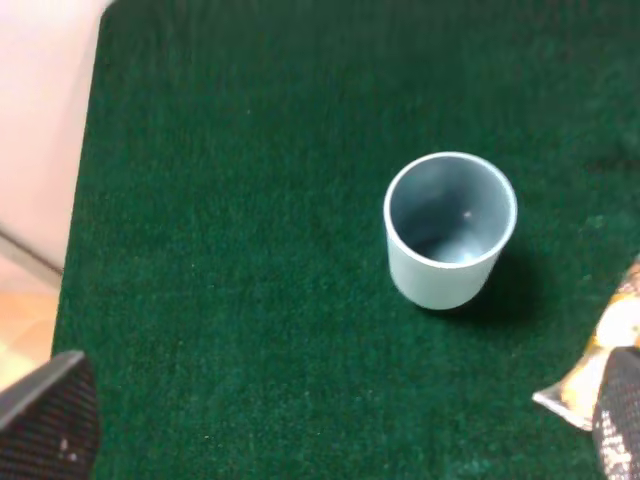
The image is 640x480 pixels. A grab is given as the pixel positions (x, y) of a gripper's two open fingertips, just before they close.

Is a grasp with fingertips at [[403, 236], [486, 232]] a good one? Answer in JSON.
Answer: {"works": false, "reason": "too_narrow"}

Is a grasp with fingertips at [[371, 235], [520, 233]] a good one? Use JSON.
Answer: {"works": true}

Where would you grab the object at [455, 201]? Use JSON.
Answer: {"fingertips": [[370, 212], [523, 244]]}

